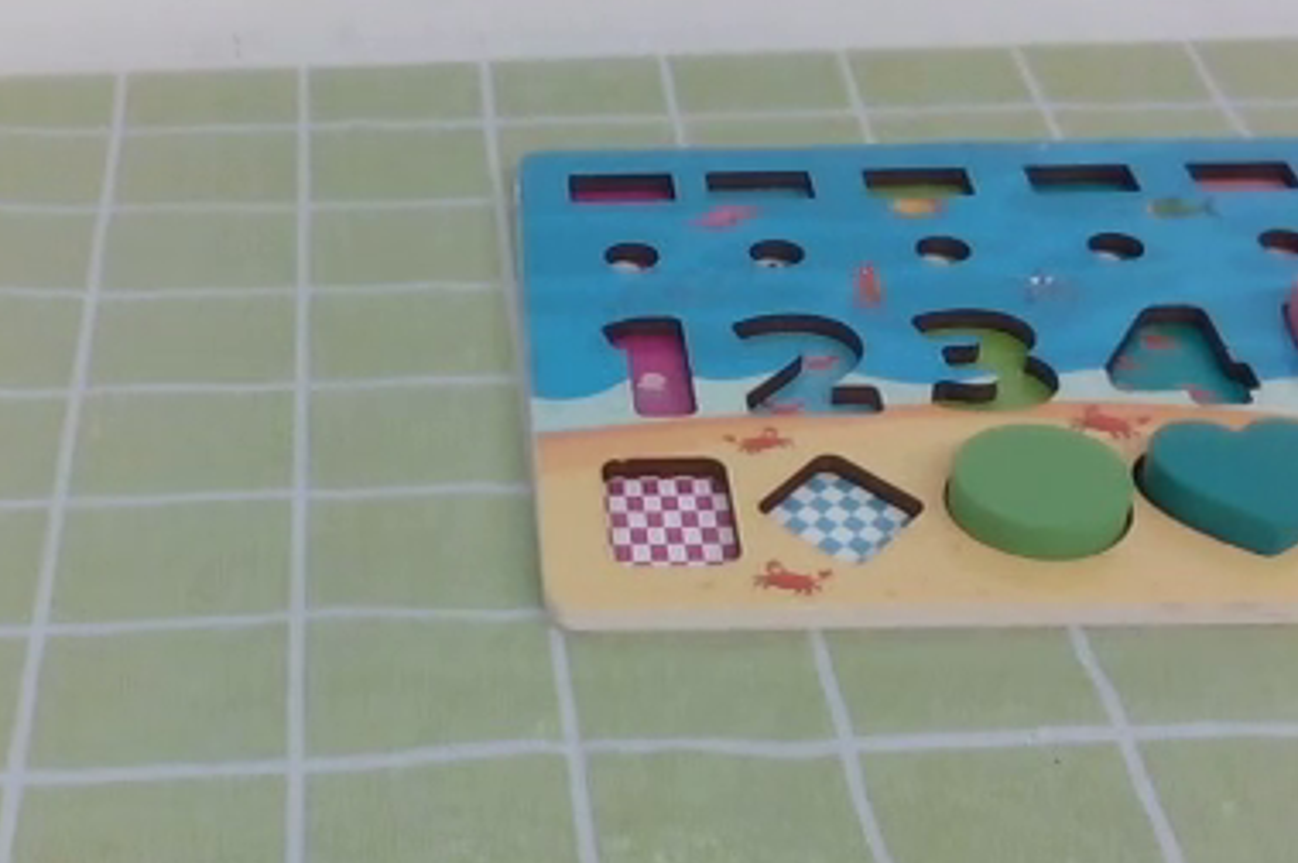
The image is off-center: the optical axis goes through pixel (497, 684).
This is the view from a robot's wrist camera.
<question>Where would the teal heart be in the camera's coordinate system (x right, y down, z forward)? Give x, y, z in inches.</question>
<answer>(5.4, -1.5, 15.3)</answer>
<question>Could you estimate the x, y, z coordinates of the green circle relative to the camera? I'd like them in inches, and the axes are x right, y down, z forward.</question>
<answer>(3.9, -1.4, 15.2)</answer>
